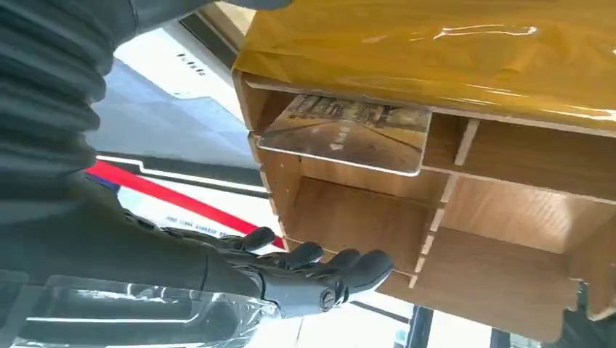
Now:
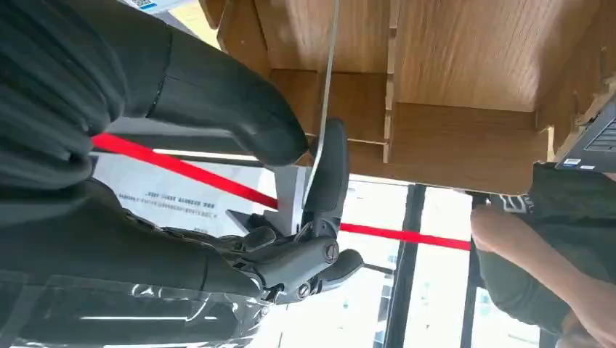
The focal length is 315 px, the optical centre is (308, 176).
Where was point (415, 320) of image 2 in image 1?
out of view
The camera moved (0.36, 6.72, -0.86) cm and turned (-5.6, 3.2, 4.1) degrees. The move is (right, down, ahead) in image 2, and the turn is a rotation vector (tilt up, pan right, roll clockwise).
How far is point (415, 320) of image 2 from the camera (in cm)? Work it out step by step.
In image 1: out of view, so can't triangulate
Depth by eye ~ 328.2 cm
